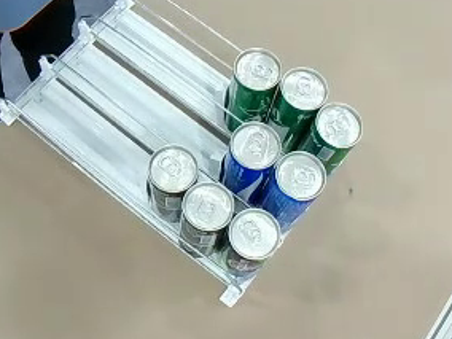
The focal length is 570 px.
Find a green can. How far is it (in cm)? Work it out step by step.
Location: (335, 132)
Endpoints: (315, 119), (351, 149)
Size in pixels = √((351 - 315)² + (149 - 119)²) = 47 px
True size ≈ 4.8 cm
Depth = focal length · true size / size in pixels = 570 · 4.8 / 47 = 58.2 cm
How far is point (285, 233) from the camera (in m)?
0.673
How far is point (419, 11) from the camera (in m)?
0.807
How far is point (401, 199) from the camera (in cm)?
71.0
